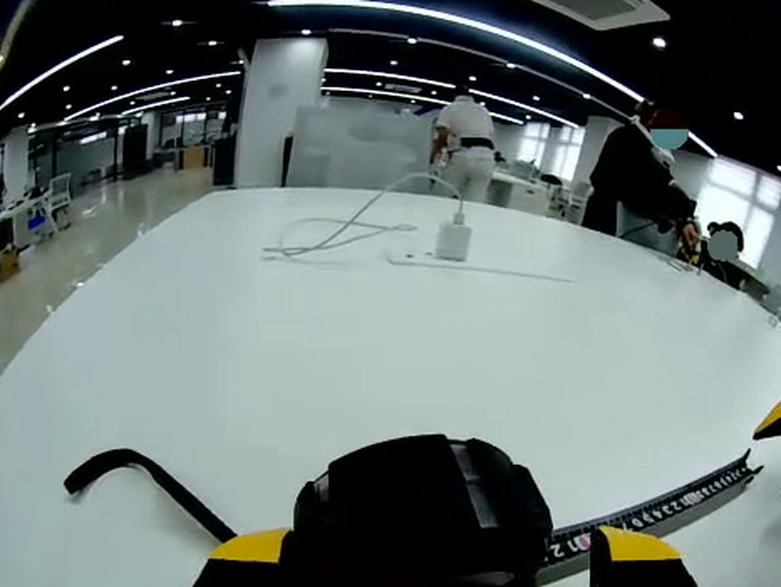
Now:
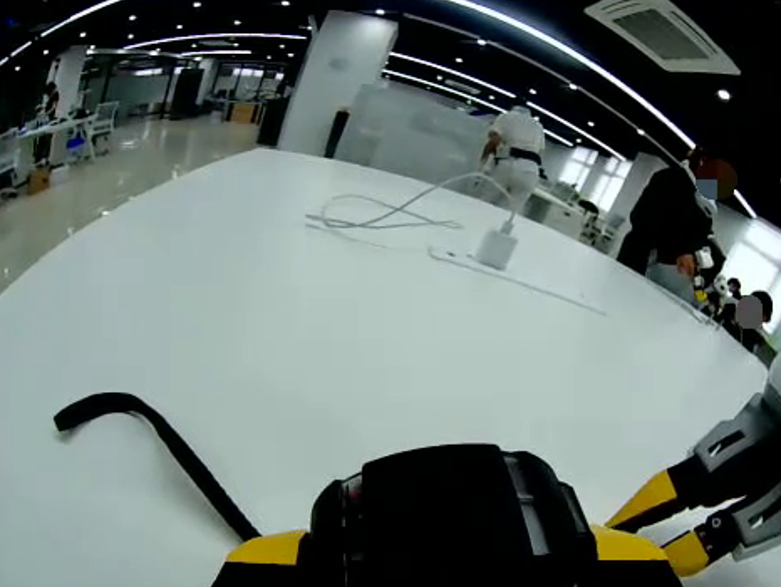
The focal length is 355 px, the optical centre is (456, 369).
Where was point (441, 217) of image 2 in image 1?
[393, 222]
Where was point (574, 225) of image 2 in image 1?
[539, 201]
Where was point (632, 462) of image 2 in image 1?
[621, 422]
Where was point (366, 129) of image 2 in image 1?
[313, 150]
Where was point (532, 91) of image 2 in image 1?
[472, 78]
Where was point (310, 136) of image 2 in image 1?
[264, 167]
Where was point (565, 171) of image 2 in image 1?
[522, 150]
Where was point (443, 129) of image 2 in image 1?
[389, 134]
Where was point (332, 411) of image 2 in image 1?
[310, 430]
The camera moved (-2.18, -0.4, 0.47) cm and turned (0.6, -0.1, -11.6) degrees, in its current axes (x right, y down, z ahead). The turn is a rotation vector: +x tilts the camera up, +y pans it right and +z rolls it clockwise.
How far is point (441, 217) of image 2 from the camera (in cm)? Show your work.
Same point in image 1: (393, 222)
Lens distortion: too large to triangulate
Depth ≈ 63.9 cm
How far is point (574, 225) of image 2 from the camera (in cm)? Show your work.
Same point in image 1: (539, 201)
Lens distortion: too large to triangulate
Depth ≈ 313.1 cm
